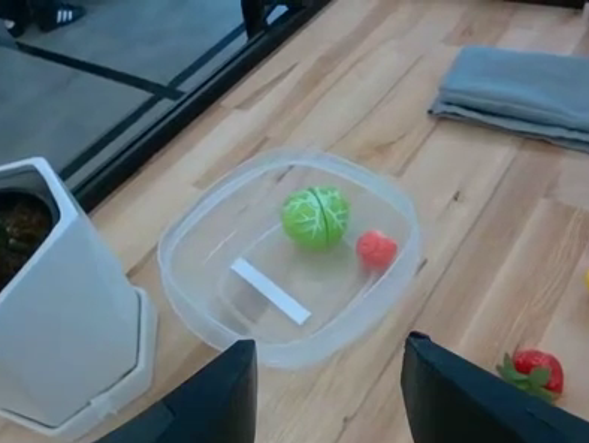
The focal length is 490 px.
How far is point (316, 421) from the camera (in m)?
0.311
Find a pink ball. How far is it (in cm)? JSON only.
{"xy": [377, 247], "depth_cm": 35.0}
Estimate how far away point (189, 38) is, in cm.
258.0
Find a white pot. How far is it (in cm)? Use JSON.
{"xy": [48, 358], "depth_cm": 27.0}
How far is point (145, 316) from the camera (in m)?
0.358
